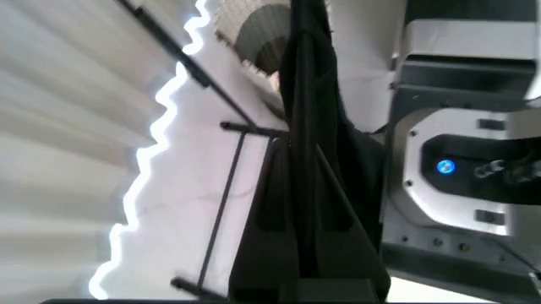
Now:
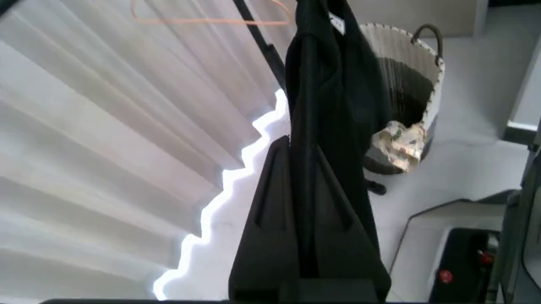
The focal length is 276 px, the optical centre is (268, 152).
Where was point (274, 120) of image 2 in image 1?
[178, 86]
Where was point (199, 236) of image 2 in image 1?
[126, 223]
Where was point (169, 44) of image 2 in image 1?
[12, 14]
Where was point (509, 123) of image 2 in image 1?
[389, 57]
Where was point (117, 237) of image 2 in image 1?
[23, 255]
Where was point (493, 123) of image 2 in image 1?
[378, 58]
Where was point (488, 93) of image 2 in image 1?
[371, 30]
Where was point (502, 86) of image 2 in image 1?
[382, 22]
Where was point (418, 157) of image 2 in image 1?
hidden
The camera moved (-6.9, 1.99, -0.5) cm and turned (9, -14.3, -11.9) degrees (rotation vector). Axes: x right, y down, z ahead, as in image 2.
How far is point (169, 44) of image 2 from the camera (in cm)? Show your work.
Match in image 1: (12, 14)
Lens distortion: small
Without the rotation = (12, 14) rotated by (-9, 14.3, 11.9) degrees = (150, 48)
Shift in x = 150 − 169 = -19 px
Pixels from centre = 150 − 268 = -118 px
Depth = (focal length × move right − pixels from centre × move ahead) ÷ shift = (276 × (-6.9) − (-118) × (-0.5)) ÷ (-19) = (-1904.4 − 59) ÷ (-19) = -1963.4 ÷ (-19) = 103.3 cm
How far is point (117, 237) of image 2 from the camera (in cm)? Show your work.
Match in image 1: (23, 255)
Lens distortion: small
Without the rotation = (23, 255) rotated by (-9, 14.3, 11.9) degrees = (99, 243)
Shift in x = 99 − 117 = -18 px
Pixels from centre = 99 − 268 = -169 px
Depth = (focal length × move right − pixels from centre × move ahead) ÷ shift = (276 × (-6.9) − (-169) × (-0.5)) ÷ (-18) = (-1904.4 − 84.5) ÷ (-18) = -1988.9 ÷ (-18) = 110.5 cm
